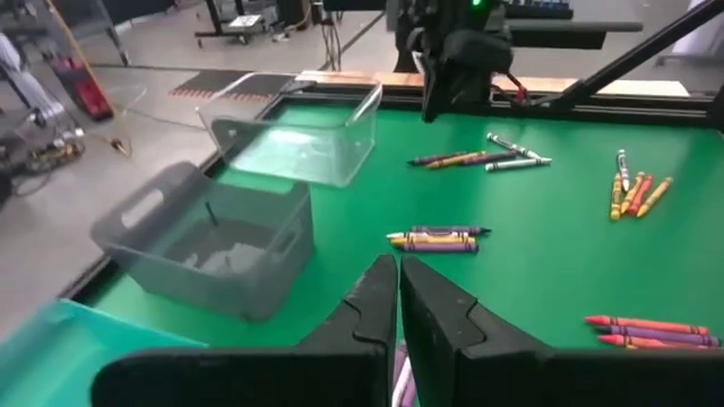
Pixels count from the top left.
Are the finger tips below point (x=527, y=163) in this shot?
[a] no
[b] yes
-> b
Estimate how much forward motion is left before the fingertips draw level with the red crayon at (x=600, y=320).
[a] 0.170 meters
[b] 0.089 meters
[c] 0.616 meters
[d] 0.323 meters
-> a
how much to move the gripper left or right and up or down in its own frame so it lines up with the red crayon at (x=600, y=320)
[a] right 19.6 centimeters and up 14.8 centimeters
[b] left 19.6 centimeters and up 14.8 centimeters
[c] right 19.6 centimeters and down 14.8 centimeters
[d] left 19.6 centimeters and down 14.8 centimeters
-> c
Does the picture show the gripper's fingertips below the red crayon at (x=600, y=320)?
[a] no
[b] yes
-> a
